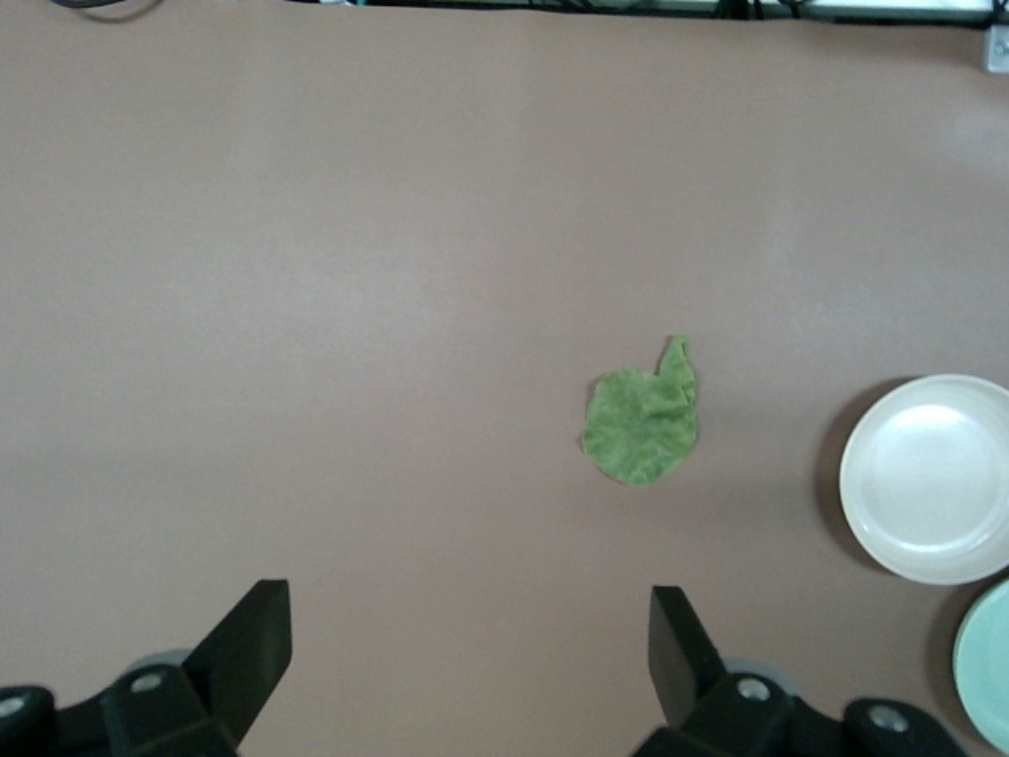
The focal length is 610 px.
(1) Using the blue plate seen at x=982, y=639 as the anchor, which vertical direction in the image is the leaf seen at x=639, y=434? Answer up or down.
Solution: up
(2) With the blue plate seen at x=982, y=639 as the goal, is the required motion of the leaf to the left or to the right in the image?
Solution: right
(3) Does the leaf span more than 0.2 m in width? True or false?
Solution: False.
